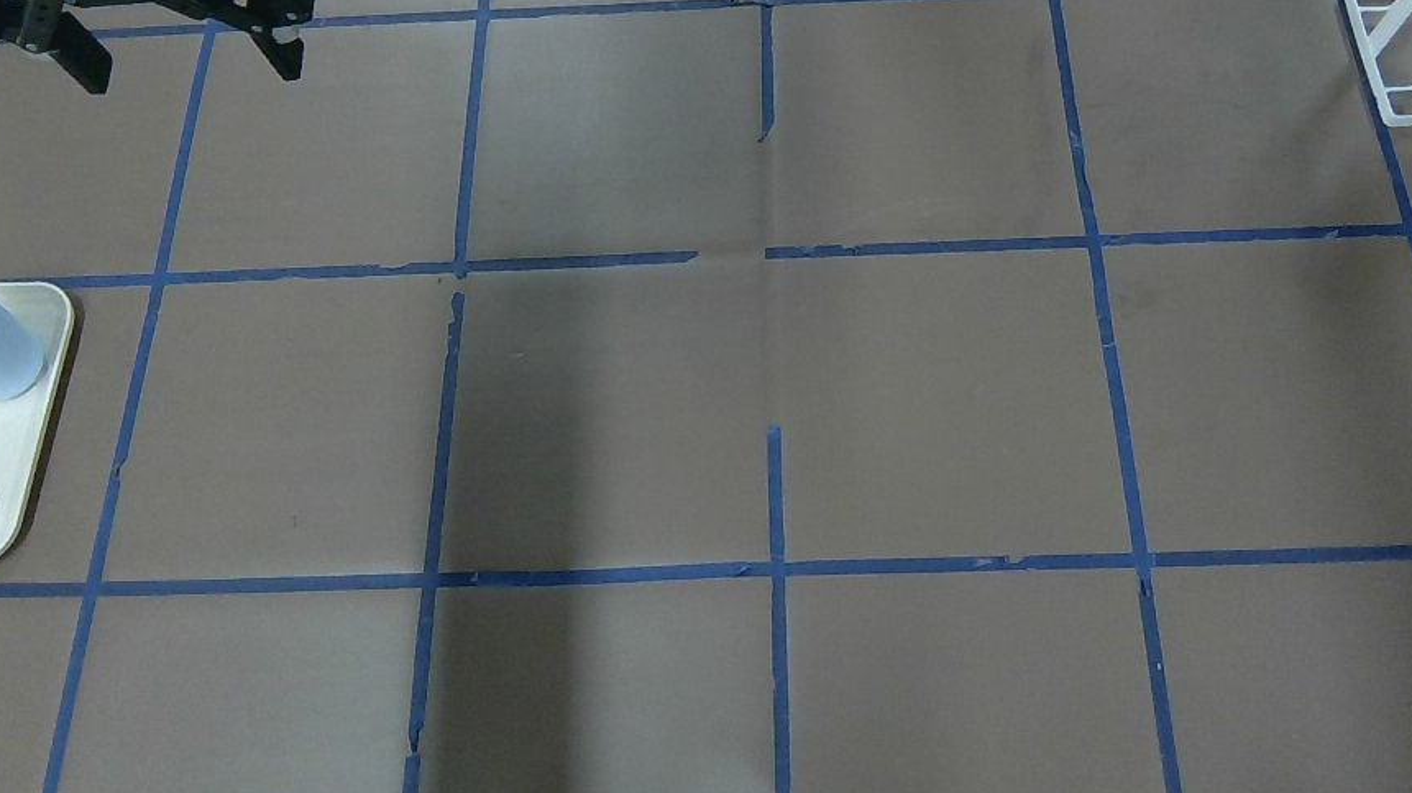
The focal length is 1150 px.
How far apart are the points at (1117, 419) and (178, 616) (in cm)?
67.2
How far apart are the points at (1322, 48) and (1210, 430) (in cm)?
35.0
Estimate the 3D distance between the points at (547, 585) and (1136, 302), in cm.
47.2
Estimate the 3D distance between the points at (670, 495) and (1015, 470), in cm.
24.3
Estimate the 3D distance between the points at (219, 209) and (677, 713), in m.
0.544
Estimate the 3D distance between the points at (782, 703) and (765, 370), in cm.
23.0
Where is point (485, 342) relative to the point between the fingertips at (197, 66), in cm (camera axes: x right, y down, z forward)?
6.0, 15.0, 32.8
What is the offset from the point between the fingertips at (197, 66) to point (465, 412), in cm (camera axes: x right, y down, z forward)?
5.1, 20.0, 30.6
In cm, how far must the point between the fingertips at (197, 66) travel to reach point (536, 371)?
37.5
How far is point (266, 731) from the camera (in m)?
0.761
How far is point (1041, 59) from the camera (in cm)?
94.2
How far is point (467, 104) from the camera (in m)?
0.955
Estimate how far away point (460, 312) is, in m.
0.875
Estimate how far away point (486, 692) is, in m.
0.766
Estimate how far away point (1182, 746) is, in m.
0.726
